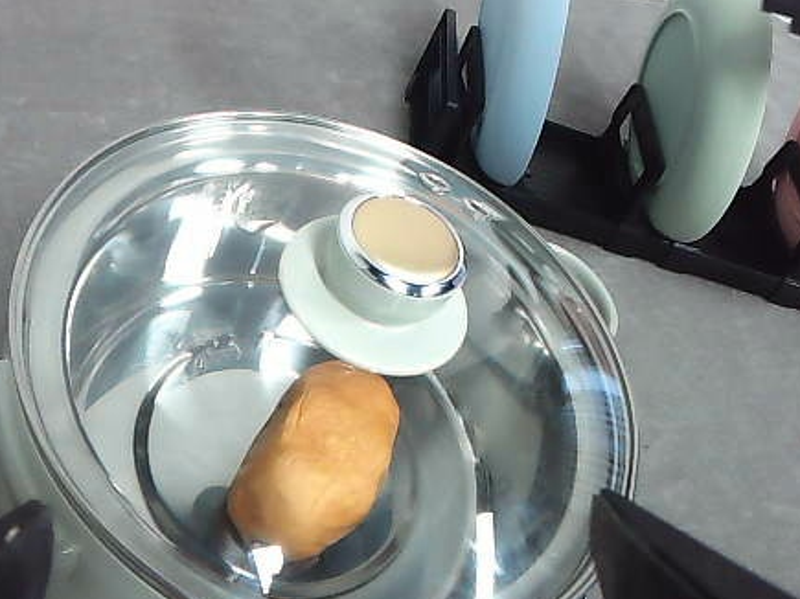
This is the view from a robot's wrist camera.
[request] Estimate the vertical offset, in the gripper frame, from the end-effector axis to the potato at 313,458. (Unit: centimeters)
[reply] 9.4cm down
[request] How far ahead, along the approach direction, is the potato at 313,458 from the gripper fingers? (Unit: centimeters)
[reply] approximately 18.0cm
